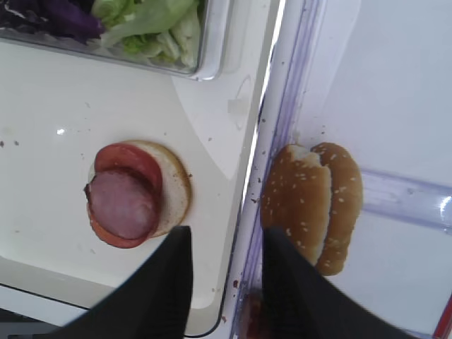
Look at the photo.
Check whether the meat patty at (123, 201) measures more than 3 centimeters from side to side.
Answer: yes
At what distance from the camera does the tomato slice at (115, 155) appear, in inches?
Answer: 10.6 inches
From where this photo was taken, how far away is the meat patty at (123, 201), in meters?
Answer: 0.267 meters
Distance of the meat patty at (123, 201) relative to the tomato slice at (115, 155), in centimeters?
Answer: 3.6 centimeters
